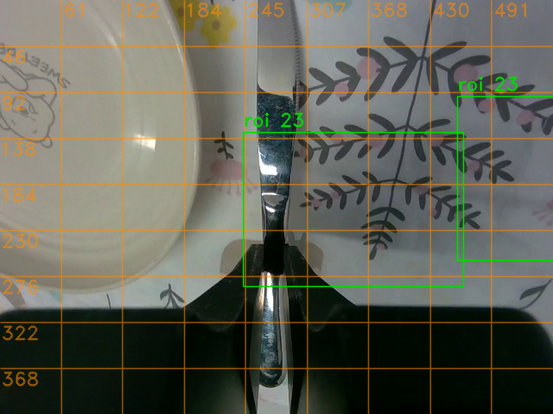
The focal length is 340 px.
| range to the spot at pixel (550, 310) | 6.2 inches |
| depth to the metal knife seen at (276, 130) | 5.3 inches |
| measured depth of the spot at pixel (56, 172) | 7.1 inches |
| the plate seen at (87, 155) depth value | 6.7 inches |
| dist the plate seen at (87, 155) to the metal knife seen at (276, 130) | 4.0 inches |
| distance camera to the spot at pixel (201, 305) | 3.2 inches |
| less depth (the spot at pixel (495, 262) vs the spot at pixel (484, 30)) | the spot at pixel (484, 30) |
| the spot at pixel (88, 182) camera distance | 7.0 inches |
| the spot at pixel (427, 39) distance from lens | 4.7 inches |
